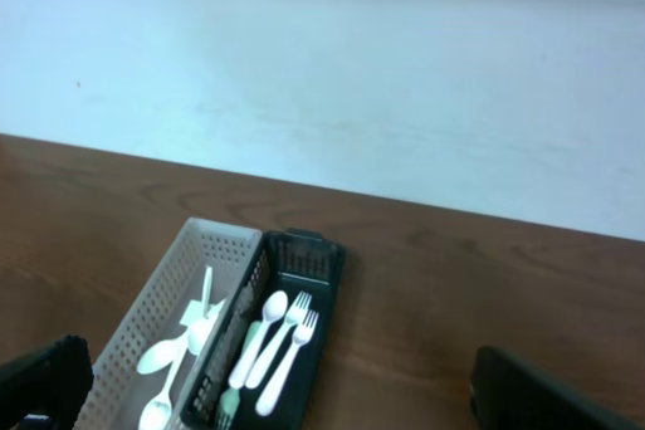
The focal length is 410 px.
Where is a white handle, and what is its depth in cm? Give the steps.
Location: (265, 404)
Endpoints: (260, 415), (296, 344)
Apparent size = sqrt((296 - 260)^2 + (415 - 344)^2) = 80 px
Actual size: about 10.1 cm
Depth = focal length * actual size / apparent size = 410 * 10.1 / 80 = 51.8 cm
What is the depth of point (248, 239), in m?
0.62
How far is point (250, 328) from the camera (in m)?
0.59
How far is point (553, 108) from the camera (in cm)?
56.3
